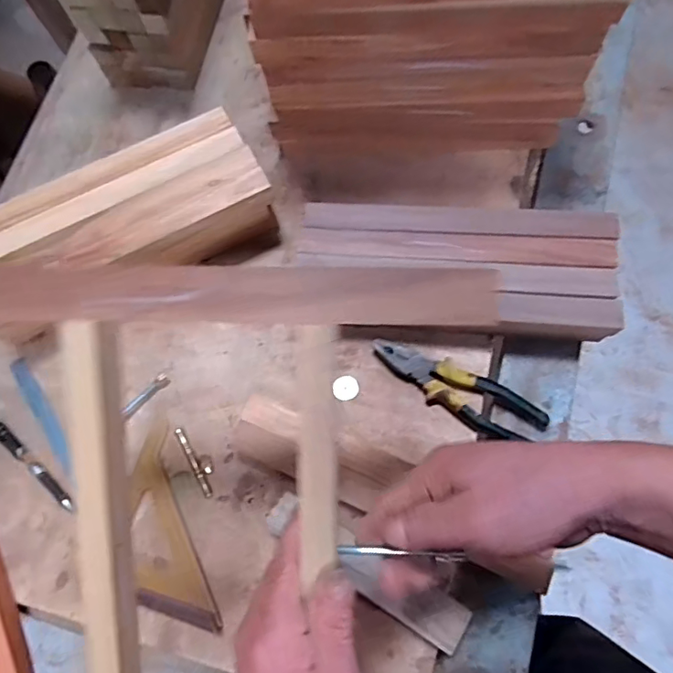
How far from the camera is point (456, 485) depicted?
0.919ft

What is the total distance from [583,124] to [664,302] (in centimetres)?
83.6

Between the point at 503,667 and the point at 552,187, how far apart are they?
1.684 feet

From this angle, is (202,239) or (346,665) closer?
(346,665)

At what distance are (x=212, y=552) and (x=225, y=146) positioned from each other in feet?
1.400

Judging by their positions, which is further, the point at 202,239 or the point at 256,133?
the point at 256,133

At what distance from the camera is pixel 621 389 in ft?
4.055

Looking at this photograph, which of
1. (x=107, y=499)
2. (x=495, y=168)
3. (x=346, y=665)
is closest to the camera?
(x=346, y=665)

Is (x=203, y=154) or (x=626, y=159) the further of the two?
(x=626, y=159)

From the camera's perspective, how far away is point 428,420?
1.842 feet

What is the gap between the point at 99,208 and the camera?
1.851ft

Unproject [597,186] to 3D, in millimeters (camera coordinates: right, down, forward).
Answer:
(308, -177, 624)

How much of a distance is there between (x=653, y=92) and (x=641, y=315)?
60.9cm

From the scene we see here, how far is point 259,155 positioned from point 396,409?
0.362 m

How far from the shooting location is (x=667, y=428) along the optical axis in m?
1.226

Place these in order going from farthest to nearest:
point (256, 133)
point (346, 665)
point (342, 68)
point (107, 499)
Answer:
point (256, 133)
point (342, 68)
point (107, 499)
point (346, 665)

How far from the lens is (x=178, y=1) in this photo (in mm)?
611

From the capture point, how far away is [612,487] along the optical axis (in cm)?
25.8

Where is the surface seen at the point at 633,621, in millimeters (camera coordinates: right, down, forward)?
(632, 607, 1126)

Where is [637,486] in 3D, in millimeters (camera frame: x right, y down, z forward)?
(147, 73, 257)

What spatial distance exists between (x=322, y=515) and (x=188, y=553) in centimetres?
29.4

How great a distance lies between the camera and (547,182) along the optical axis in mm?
628

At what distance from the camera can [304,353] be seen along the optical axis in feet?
1.930
